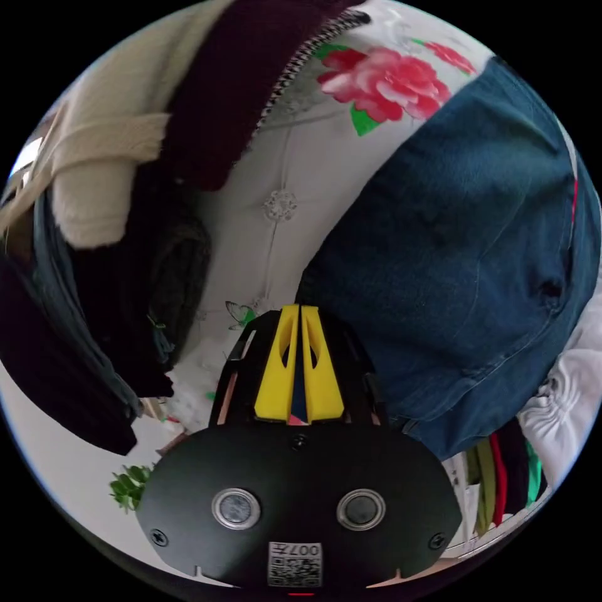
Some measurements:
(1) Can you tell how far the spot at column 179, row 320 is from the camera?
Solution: 218 mm
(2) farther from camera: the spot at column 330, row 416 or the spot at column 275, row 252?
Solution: the spot at column 275, row 252
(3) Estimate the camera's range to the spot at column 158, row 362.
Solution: 222 mm
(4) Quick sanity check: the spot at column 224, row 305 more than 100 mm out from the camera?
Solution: yes
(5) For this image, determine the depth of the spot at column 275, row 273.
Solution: 181 mm
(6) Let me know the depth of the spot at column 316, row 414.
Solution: 62 mm
